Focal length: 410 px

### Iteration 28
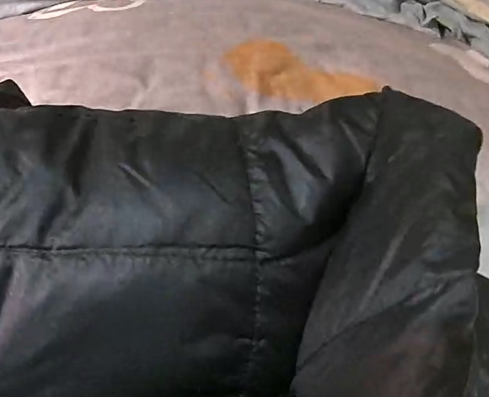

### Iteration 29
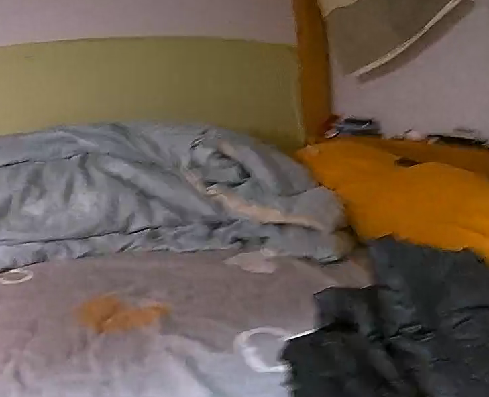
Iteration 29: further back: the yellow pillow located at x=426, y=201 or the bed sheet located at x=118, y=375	The yellow pillow
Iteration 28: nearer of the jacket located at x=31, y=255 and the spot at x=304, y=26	The jacket located at x=31, y=255
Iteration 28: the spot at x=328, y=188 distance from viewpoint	11.2 cm
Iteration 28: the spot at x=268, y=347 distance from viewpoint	10.6 cm
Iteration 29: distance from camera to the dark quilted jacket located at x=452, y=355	25.6 cm
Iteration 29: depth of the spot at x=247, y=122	134.8 cm
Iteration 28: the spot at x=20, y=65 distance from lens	33.0 cm
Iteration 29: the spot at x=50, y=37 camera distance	104.5 cm
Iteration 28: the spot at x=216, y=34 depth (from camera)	39.3 cm
